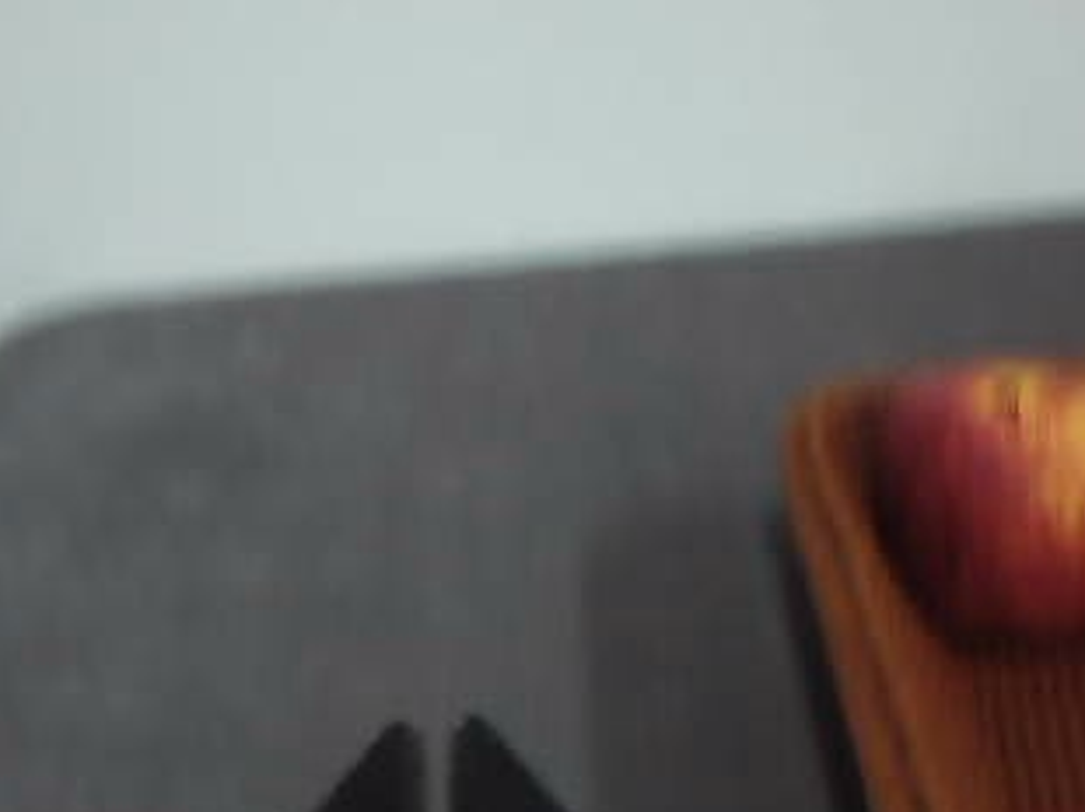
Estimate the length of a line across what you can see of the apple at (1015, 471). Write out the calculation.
Physical size ≈ 7.4 cm
Opposite edges: (1015, 362), (1015, 635)
Apparent size = 635 − 362 = 273 px
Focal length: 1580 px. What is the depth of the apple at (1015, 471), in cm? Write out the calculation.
Distance = focal length × physical size ÷ apparent size = 1580 × 7.4 ÷ 273 = 42.8 cm
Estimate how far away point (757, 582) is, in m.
0.497
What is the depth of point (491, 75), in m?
0.730
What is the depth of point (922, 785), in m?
0.314
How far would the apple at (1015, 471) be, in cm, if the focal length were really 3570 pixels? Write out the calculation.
Distance = focal length × physical size ÷ apparent size = 3570 × 7.4 ÷ 273 = 96.8 cm
